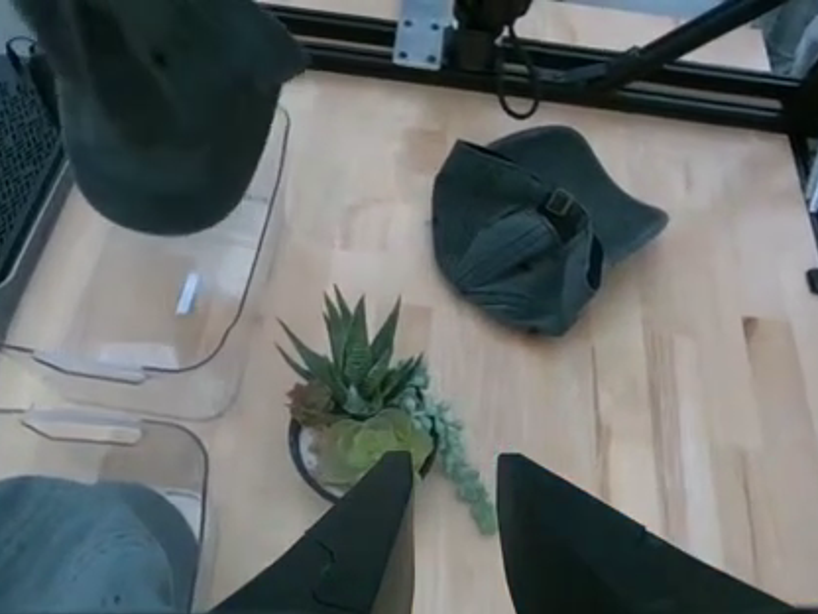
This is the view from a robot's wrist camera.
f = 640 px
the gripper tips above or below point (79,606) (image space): above
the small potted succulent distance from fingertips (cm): 31.0
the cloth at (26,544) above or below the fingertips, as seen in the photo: below
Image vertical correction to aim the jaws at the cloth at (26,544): down
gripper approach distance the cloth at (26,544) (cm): 15.8
